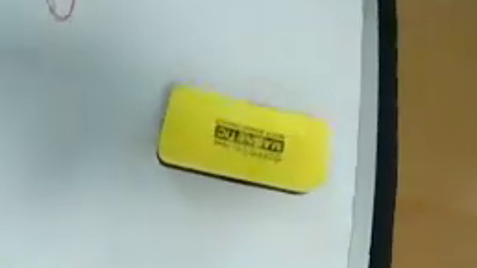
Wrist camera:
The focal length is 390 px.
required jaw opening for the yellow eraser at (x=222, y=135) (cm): 5
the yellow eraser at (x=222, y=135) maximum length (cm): 11
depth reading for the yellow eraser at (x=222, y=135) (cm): 24
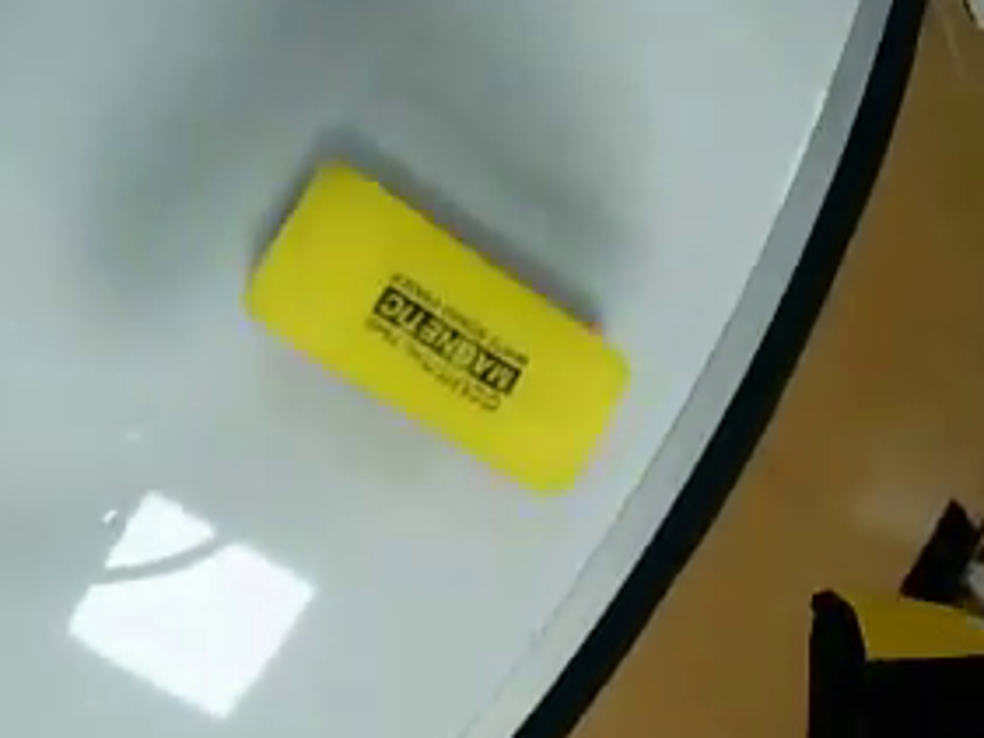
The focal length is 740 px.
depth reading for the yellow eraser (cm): 20
